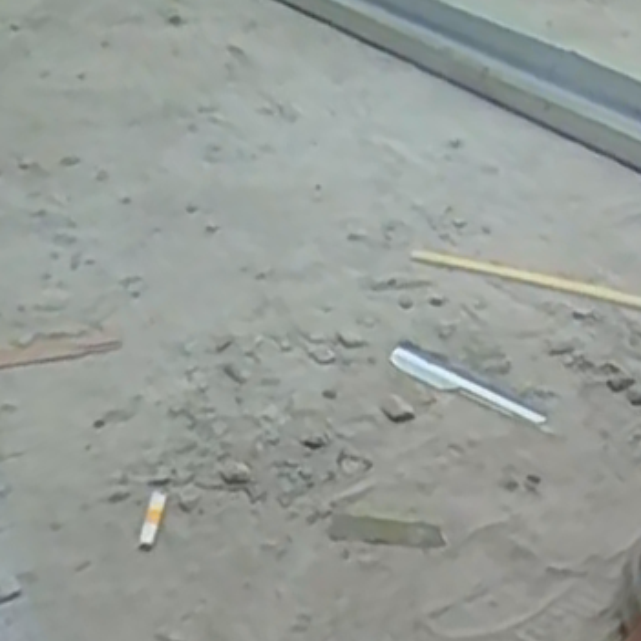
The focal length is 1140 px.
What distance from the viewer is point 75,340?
740 mm

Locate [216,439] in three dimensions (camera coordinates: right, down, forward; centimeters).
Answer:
(-5.9, 6.7, 65.9)

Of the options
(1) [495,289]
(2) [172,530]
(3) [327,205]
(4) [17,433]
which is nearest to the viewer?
(2) [172,530]

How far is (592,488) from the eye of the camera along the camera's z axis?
636 millimetres

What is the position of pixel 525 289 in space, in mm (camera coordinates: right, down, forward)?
(143, -22, 795)

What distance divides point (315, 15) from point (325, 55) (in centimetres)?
11.0

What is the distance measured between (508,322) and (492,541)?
198mm

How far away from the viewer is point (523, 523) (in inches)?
24.27

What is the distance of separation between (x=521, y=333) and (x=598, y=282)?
0.298 feet

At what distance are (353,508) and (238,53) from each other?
2.132 ft

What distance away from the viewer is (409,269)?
81.2 cm

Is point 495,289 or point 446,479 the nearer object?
point 446,479

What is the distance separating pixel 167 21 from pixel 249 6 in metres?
0.096

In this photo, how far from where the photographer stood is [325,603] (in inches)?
22.43

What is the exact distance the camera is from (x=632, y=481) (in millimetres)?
644

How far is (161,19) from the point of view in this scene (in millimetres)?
1229

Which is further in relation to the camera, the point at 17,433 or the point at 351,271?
the point at 351,271

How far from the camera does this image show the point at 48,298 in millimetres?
778

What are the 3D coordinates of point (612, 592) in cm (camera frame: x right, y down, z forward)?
(14.6, 13.6, 57.7)

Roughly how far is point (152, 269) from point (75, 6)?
583 mm

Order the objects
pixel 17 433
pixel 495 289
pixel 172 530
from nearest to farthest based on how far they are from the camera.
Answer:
pixel 172 530
pixel 17 433
pixel 495 289

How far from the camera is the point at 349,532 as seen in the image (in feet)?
1.987

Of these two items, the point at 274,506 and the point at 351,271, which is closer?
the point at 274,506
